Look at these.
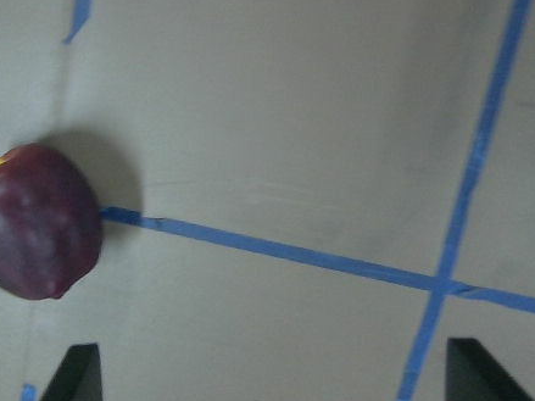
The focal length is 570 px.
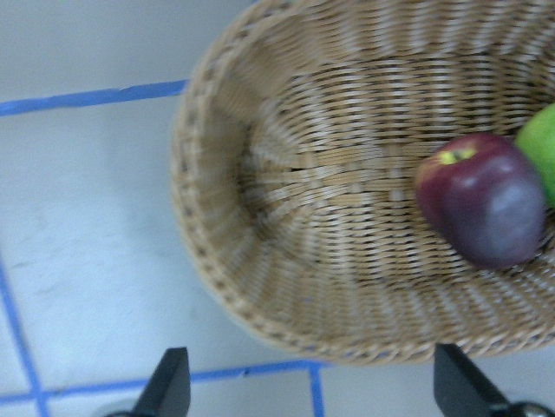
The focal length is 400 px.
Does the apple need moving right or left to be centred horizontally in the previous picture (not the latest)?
right
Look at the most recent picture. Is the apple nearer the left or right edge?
right
